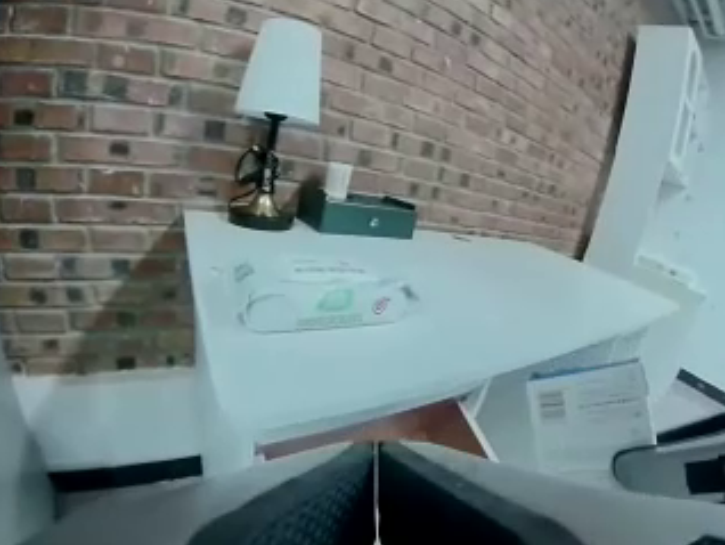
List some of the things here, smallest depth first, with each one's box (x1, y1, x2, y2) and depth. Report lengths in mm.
white wet wipes pack: [233, 255, 413, 333]; 288 mm
table lamp: [228, 18, 321, 230]; 550 mm
green tissue box: [299, 187, 417, 239]; 787 mm
white shelf cabinet: [584, 25, 707, 399]; 1318 mm

